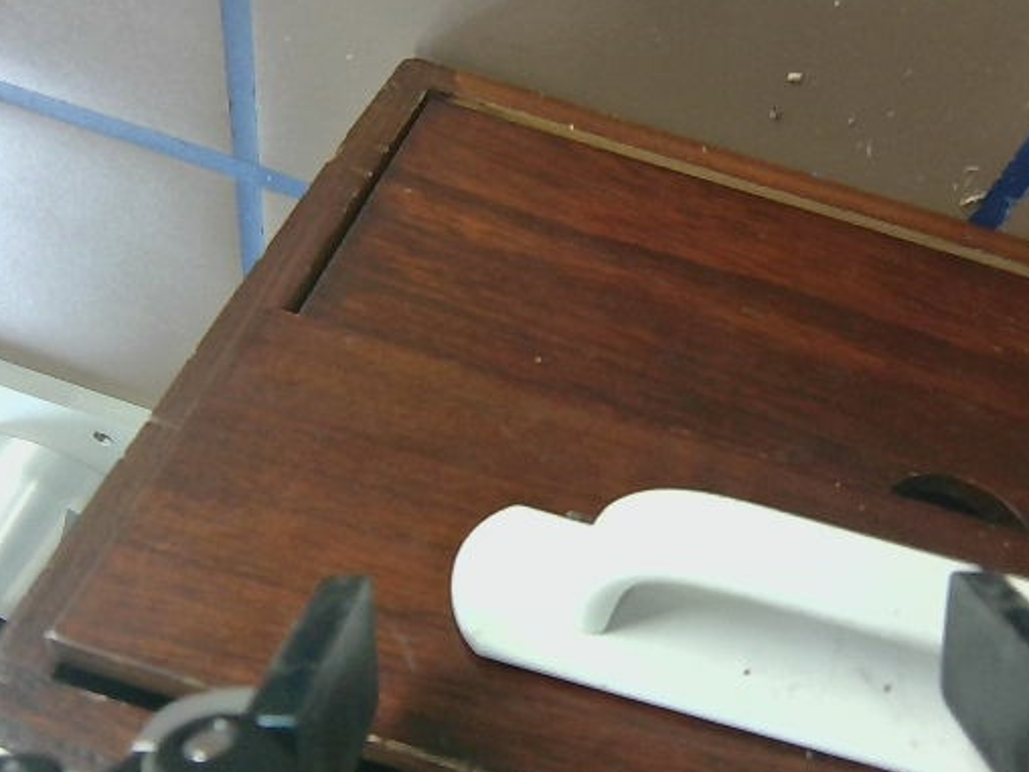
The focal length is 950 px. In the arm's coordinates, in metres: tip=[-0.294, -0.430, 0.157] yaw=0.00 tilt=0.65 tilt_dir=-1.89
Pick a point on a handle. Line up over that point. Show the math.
Handle: pixel (738, 623)
Going straight down, the gripper lands at: (657, 576)
Gap right in the picture ≈ 0.015 m
Gap up in the picture ≈ -0.006 m
Picture right, in the arm's axes = (cos(yaw), sin(yaw)) = (cos(0.00), sin(0.00)) = (1.000, 0.000)
Picture up, in the arm's axes = (-sin(yaw), cos(yaw)) = (0.000, 1.000)
Move = gap right × picture right + gap up × picture up = 0.015 × (1.000, 0.000) + (-0.006) × (0.000, 1.000) = (0.015, -0.006) m
New position = tip + move = (-0.294, -0.430) + (0.015, -0.006) = (-0.279, -0.436) m
Distance to move = √(0.015² + (-0.006)²) = 0.016 m
Lined up before the move (within 0.02 m)? 0.016 < 0.02, so yes
